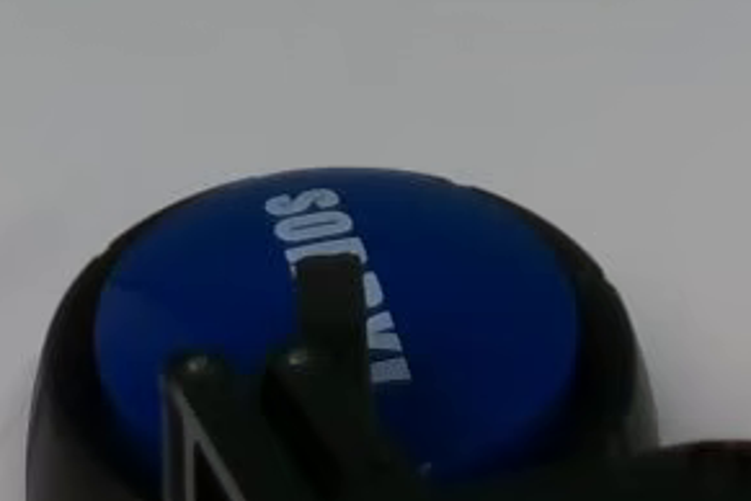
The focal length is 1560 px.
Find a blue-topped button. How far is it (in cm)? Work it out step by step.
Location: (468, 300)
Edge pixels: (100, 312), (579, 329)
Span in pixels = √((579 - 100)² + (329 - 312)²) = 479 px
Real span ≈ 6.2 cm
Depth = focal length · real span / span in pixels = 1560 · 6.2 / 479 = 20.2 cm
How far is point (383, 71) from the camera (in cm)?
33.5
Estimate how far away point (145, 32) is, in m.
0.355
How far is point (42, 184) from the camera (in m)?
0.304
